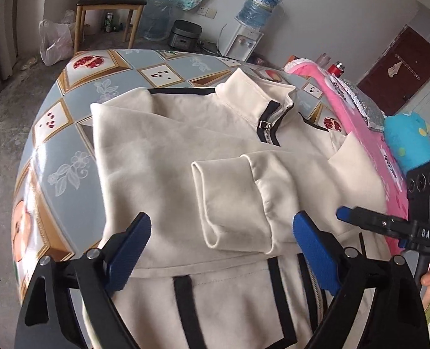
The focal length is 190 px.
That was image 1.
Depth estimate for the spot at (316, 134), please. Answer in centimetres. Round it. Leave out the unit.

40

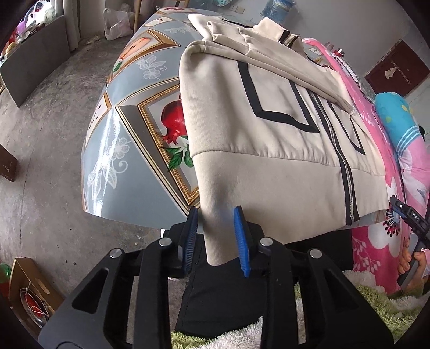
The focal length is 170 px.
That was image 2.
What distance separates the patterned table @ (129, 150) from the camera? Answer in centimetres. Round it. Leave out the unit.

13

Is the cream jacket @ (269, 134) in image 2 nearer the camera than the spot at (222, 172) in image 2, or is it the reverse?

spot at (222, 172) in image 2

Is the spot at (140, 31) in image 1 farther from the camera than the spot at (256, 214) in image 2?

yes

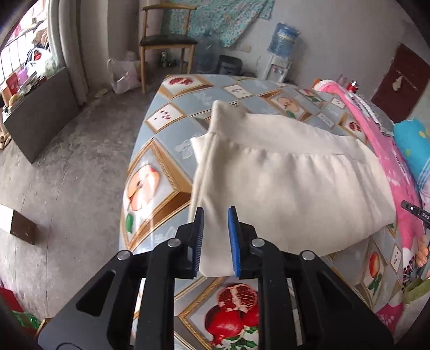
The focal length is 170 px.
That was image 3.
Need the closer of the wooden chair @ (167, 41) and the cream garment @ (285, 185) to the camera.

cream garment

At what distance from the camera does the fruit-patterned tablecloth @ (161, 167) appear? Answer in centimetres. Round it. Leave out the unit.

22

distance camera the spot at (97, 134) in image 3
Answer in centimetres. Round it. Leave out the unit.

80

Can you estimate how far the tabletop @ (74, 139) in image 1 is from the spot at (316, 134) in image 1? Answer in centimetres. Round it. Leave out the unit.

46

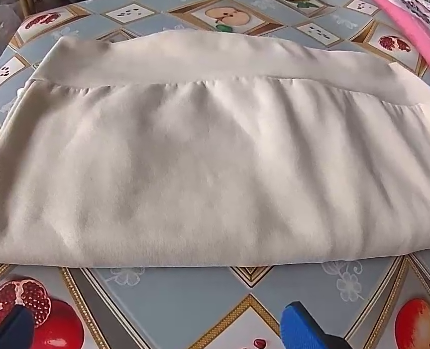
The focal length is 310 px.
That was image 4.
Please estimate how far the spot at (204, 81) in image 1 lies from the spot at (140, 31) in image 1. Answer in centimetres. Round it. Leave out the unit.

139

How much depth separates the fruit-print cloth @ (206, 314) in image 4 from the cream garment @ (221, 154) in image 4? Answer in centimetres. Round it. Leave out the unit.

4

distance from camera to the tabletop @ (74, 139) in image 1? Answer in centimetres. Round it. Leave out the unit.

18

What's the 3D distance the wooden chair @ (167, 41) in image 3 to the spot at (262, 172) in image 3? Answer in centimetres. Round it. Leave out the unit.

119

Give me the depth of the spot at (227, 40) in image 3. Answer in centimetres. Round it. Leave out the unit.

132

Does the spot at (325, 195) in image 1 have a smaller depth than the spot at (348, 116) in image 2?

yes

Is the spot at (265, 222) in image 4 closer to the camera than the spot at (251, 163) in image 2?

no

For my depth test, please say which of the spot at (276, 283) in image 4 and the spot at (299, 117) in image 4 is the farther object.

spot at (299, 117) in image 4

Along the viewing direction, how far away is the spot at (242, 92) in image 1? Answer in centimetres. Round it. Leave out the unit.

29

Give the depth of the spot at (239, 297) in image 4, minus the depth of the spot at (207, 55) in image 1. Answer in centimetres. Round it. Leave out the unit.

-21

